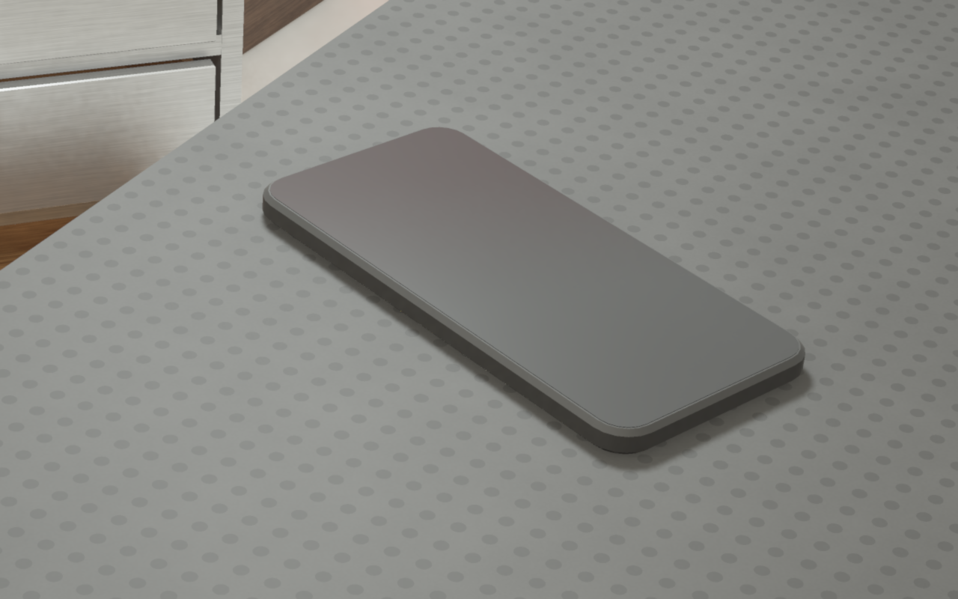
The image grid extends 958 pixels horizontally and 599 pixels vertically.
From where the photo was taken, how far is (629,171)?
78.8 centimetres

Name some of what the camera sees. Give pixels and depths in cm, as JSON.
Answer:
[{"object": "phone", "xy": [536, 287], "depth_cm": 70.9}]

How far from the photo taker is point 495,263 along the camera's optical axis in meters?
0.718

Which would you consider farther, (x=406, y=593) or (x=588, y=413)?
(x=588, y=413)

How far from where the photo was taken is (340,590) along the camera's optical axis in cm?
60.2

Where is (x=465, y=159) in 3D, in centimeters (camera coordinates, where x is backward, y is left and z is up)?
(-76.9, 0.4, 4.3)

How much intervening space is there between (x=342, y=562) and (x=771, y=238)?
8.18 inches

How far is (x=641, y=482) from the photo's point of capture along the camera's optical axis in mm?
648

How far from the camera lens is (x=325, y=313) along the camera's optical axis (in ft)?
2.313

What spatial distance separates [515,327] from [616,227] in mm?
65

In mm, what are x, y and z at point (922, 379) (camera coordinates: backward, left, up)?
(-700, -122, -22)

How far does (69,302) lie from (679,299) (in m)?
0.169

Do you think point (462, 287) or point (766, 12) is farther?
point (766, 12)

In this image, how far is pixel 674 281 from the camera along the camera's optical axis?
0.718m

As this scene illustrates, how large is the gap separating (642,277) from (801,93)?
152mm

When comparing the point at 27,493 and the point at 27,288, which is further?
the point at 27,288

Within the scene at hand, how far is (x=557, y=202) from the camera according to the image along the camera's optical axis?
0.751 m

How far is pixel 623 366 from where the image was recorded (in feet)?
2.226
